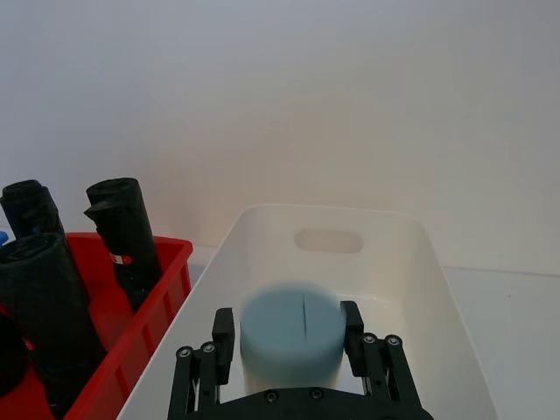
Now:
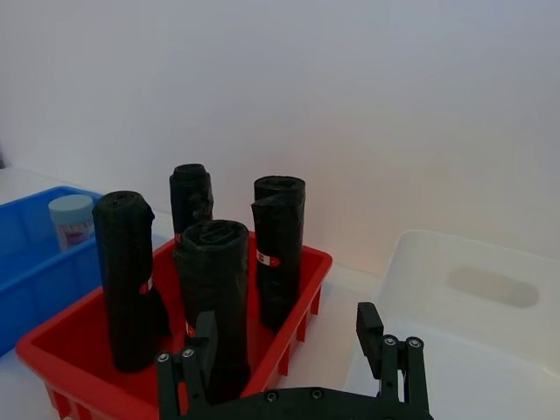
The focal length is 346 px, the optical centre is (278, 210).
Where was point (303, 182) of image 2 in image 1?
[136, 181]
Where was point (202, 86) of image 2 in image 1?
[38, 95]
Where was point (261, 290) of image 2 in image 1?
[123, 288]
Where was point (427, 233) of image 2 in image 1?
[267, 206]
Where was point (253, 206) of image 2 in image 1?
[86, 212]
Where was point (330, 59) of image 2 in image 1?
[157, 57]
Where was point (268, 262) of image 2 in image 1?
[121, 261]
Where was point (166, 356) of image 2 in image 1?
on the gripper
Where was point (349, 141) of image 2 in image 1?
[194, 132]
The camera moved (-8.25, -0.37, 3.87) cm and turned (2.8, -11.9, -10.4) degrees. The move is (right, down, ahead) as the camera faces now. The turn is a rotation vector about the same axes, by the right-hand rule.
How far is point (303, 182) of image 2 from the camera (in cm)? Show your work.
Match in image 1: (136, 181)
Lens distortion: small
Without the rotation = (136, 181) rotated by (-2.8, 11.9, 10.4) degrees = (220, 182)
Shift in x = 220 - 303 = -83 px
Pixels from centre = 220 - 278 = -58 px
Depth = (focal length · move right - pixels from centre · move ahead) / shift = (346 · (-8.25) - (-58) · 3.87) / (-83) = (-2854.5 - (-224.46)) / (-83) = -2630.04 / (-83) = 31.7 cm
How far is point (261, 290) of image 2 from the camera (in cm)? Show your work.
Match in image 1: (123, 288)
Lens distortion: small
Without the rotation = (123, 288) rotated by (-2.8, 11.9, 10.4) degrees = (190, 278)
Shift in x = 190 - 261 = -71 px
Pixels from centre = 190 - 278 = -88 px
Depth = (focal length · move right - pixels from centre · move ahead) / shift = (346 · (-8.25) - (-88) · 3.87) / (-71) = (-2854.5 - (-340.56)) / (-71) = -2513.94 / (-71) = 35.4 cm
